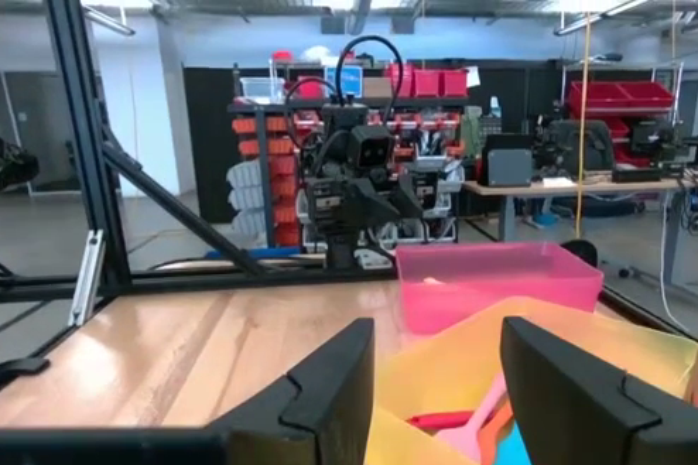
Query: displacement to the pink spatula, fingertip origin, gripper axes
Give it in millimetres. Reply in plain English.
Result: The gripper-frame move from the fingertips to the pink spatula is 49 mm to the right, 203 mm down and 197 mm forward.
